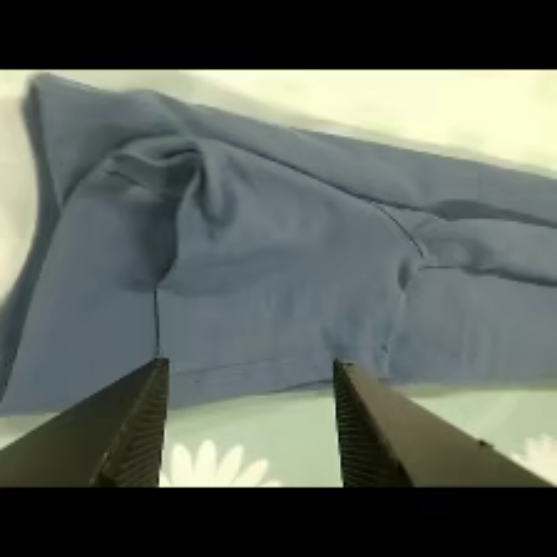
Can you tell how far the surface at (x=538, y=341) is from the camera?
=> The camera is 49.5 cm from the surface at (x=538, y=341).
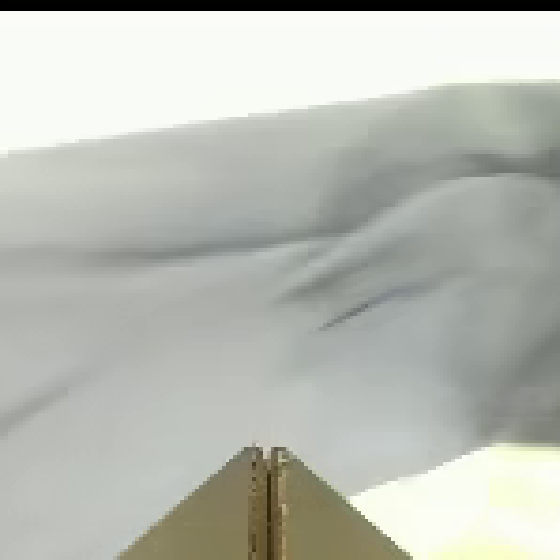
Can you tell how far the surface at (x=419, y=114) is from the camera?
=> The camera is 37.9 cm from the surface at (x=419, y=114).
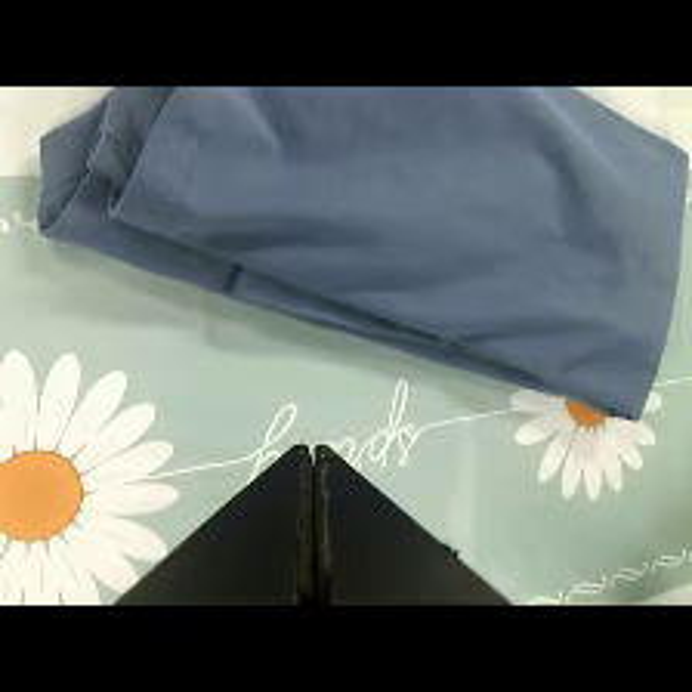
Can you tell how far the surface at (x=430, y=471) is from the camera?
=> The camera is 40.1 cm from the surface at (x=430, y=471).
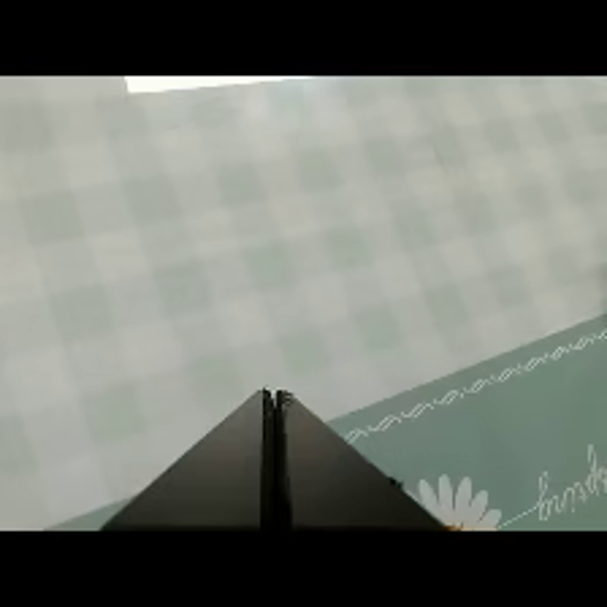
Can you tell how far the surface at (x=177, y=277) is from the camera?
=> The camera is 50.4 cm from the surface at (x=177, y=277).
